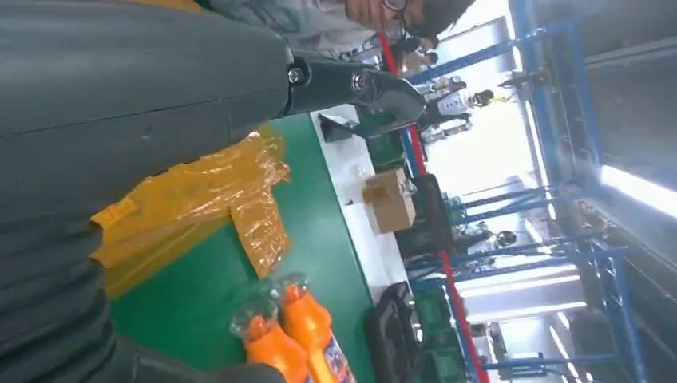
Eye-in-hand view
Query: When you look at this picture and think about how far things are from the camera, which would you say is nearer, the surface at (137, 303) or the surface at (187, 317)?
Result: surface at (137, 303)
Query: What's the distance from my viewpoint to the surface at (270, 345) (centimetres)? Digits only.
Result: 41.6
Query: the depth at the surface at (163, 299) (centimetres)? Digits only.
Result: 35.2
Query: Between the surface at (474, 96) and the surface at (164, 254), what's closest to the camera?
Result: surface at (164, 254)
